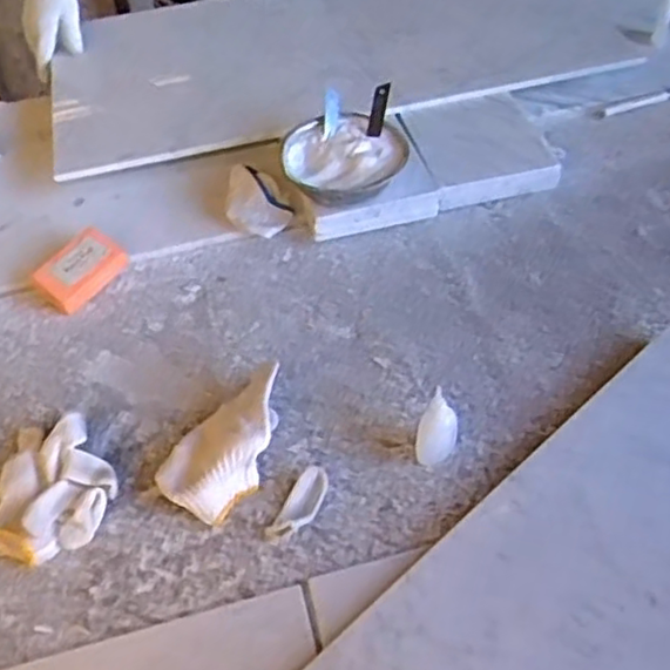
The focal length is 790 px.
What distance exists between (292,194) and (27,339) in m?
0.337

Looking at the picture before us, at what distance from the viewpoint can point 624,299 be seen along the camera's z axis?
837 millimetres

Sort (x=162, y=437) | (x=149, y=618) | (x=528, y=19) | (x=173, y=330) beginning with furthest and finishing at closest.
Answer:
(x=528, y=19)
(x=173, y=330)
(x=162, y=437)
(x=149, y=618)

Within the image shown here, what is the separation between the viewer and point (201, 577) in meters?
0.684

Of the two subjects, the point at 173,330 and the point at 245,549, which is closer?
the point at 245,549

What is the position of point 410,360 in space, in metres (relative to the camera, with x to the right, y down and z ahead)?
(0.077, 0.026, 0.812)

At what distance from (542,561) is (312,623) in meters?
0.190

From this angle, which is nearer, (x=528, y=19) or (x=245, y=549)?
(x=245, y=549)

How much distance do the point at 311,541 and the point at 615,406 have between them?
0.986 ft

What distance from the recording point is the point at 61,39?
1.097 m

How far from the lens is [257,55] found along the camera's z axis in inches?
41.62

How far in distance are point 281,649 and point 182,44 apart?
844 mm

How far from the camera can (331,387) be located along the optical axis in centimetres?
79.8

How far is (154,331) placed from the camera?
85.8cm

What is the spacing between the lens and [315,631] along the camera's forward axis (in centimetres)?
63.9

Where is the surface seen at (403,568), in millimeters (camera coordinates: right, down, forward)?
(55, 189, 657)

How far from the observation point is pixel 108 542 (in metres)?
0.710

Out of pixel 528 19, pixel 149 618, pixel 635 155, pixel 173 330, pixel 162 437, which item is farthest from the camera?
pixel 528 19

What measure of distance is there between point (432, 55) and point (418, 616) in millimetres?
697

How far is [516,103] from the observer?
99.3cm

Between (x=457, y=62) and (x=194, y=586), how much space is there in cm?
71.0

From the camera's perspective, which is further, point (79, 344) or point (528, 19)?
point (528, 19)

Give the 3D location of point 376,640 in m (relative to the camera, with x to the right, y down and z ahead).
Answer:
(0.031, 0.231, 0.621)
